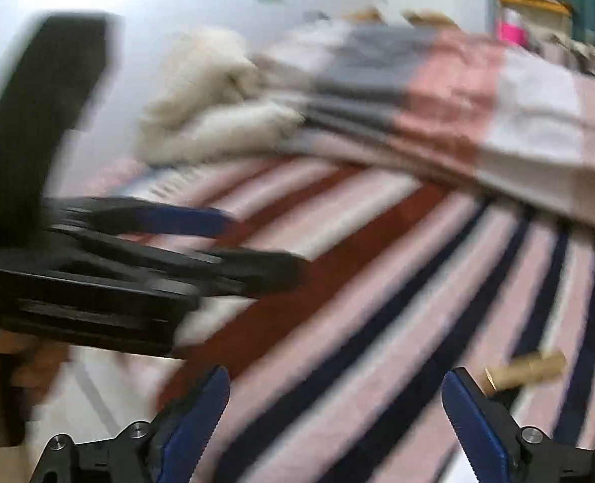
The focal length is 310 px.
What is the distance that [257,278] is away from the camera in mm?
132

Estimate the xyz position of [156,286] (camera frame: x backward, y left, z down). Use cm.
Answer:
(-9.6, 4.7, 1.4)

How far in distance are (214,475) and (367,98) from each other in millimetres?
593

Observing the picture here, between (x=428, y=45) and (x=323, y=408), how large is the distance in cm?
66.2

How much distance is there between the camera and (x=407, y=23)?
560 mm

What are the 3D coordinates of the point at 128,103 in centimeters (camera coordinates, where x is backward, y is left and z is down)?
(-139.0, 92.2, -77.1)

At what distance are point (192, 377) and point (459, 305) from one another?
0.27m

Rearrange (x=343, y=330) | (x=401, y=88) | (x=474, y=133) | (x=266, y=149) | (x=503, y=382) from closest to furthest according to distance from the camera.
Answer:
(x=503, y=382)
(x=343, y=330)
(x=474, y=133)
(x=401, y=88)
(x=266, y=149)

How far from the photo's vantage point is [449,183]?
47.3 centimetres

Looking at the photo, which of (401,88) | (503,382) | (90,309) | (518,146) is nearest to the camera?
(90,309)

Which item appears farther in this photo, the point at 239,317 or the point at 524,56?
the point at 524,56

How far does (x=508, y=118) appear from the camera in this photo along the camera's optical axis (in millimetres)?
386

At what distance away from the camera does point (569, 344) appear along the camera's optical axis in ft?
0.69

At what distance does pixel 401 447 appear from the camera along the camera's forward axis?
18.3cm

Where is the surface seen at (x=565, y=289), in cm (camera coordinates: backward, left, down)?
(-26.6, -31.8, 4.5)

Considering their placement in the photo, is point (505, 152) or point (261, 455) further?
point (505, 152)

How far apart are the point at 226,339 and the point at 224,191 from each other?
1.056 feet

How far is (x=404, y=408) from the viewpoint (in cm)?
20.9

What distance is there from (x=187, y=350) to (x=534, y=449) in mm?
300

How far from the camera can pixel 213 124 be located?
63.6 cm

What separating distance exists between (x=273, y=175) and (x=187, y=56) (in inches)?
15.88

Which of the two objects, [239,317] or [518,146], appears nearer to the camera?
[239,317]

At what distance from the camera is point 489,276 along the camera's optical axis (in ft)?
1.00
